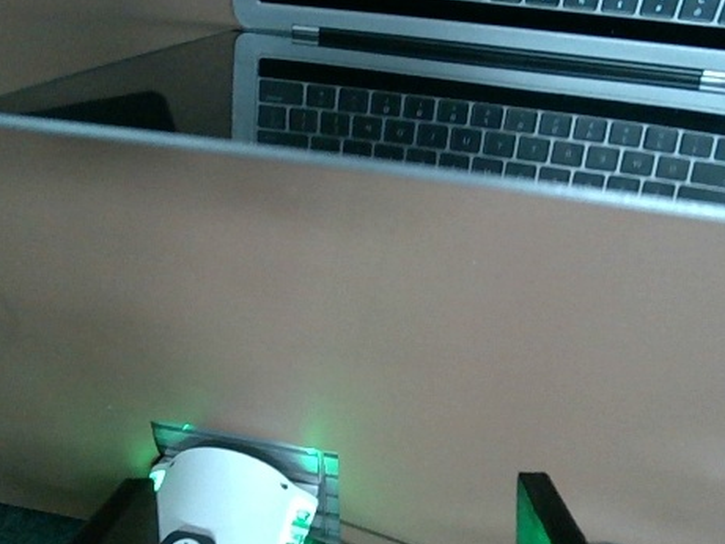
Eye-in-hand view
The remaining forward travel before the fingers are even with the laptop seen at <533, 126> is 0.102 meters.
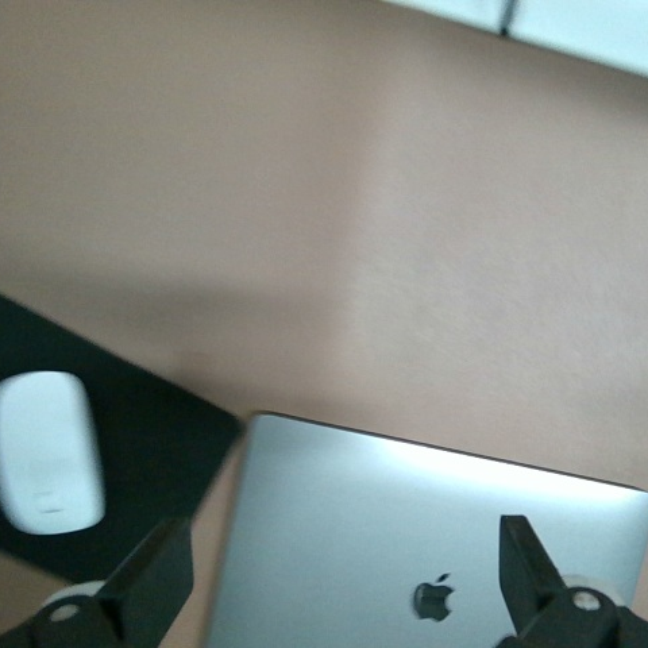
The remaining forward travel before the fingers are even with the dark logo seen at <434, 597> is 0.205 meters.
